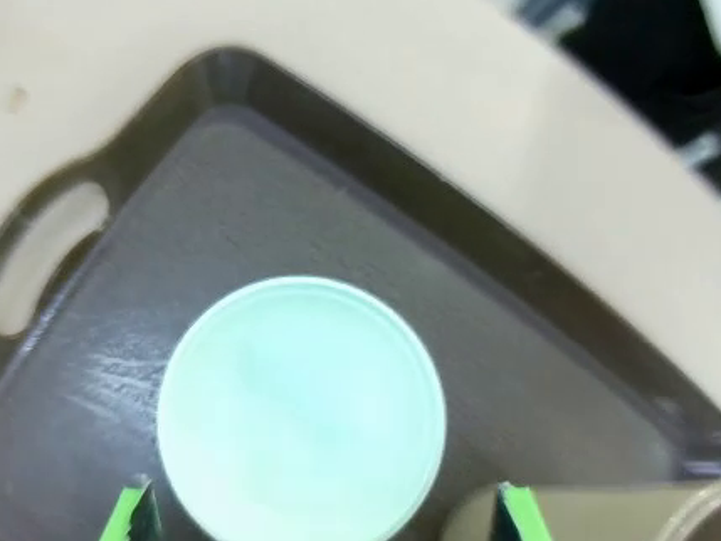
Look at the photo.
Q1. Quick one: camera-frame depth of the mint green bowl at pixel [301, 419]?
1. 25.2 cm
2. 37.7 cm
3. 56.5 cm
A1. 1

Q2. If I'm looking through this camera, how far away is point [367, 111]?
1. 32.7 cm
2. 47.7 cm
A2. 1

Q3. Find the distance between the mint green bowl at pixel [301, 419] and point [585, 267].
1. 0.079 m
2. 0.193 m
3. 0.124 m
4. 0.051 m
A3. 2

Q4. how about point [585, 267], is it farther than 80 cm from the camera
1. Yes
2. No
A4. 2

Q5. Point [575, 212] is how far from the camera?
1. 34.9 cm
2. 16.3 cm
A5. 1

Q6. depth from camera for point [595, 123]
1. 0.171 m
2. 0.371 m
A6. 2

